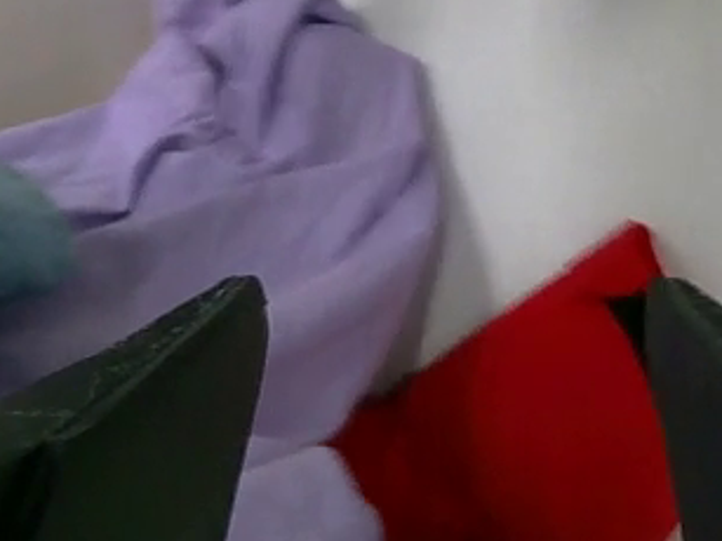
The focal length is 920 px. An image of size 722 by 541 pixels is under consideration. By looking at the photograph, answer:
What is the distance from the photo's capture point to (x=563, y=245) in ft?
1.444

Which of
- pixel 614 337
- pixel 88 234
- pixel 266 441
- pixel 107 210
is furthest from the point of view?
pixel 107 210

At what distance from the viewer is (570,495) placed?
0.409m

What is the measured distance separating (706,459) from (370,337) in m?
0.308

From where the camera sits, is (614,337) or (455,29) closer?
(614,337)

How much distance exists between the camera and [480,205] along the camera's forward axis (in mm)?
475

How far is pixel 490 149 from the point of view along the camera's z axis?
46.9 centimetres

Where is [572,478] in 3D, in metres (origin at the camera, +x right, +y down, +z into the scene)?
(0.094, 0.092, 0.406)

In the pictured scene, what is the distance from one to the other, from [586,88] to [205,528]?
0.350 meters

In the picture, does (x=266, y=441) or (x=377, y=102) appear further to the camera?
(x=377, y=102)

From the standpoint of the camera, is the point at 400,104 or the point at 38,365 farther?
the point at 400,104

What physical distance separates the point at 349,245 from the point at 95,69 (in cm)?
29.4

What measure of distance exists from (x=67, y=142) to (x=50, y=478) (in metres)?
0.520

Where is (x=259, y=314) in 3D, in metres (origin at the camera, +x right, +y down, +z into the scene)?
(-0.016, 0.007, 0.156)

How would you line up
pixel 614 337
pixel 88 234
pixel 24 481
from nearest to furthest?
pixel 24 481 → pixel 614 337 → pixel 88 234

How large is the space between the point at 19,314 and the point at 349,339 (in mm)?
130

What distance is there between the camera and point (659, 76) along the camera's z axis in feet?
1.313

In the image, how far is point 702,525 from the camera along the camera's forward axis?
11.0 cm

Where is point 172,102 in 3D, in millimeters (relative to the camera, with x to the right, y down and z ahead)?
(-111, -102, 565)

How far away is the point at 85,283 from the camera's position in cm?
43.0

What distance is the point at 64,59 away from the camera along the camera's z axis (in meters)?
0.642

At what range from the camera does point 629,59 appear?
0.412m

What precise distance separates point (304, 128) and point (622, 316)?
21.7 cm
